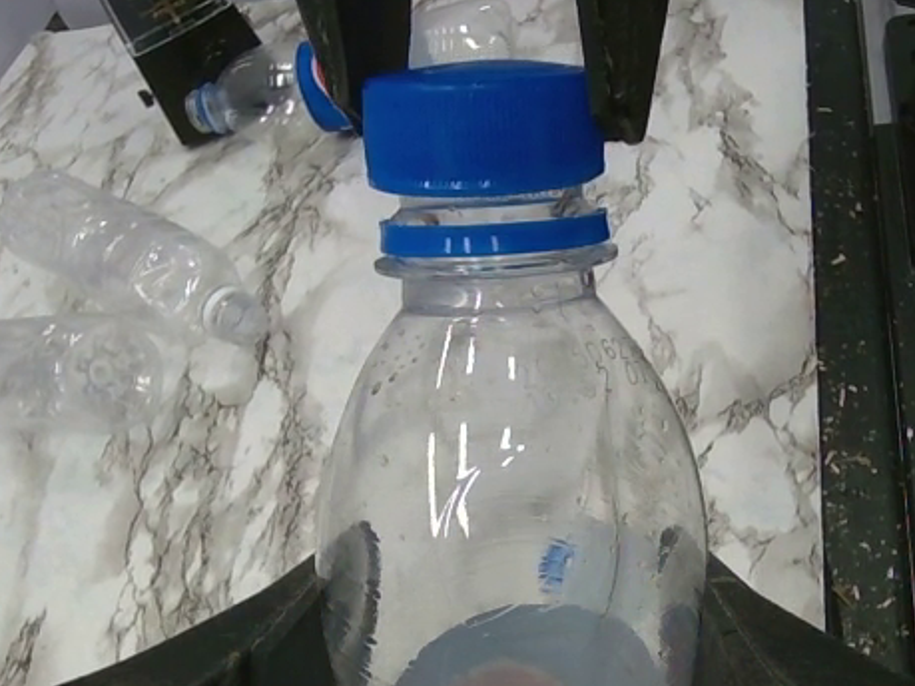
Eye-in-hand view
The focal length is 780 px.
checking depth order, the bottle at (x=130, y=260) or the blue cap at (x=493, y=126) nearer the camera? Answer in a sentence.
Looking at the bottle at (x=130, y=260) and the blue cap at (x=493, y=126), the camera sits closer to the blue cap.

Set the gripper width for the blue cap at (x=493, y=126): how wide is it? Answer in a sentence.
The real-world width of the blue cap at (x=493, y=126) is close to 1.5 centimeters.

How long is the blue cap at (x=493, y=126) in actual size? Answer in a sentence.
End to end, the blue cap at (x=493, y=126) spans about 2.7 centimeters.

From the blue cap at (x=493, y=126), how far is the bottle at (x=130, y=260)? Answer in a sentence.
Measured in 3D, the distance from the blue cap at (x=493, y=126) to the bottle at (x=130, y=260) is 42.6 centimeters.

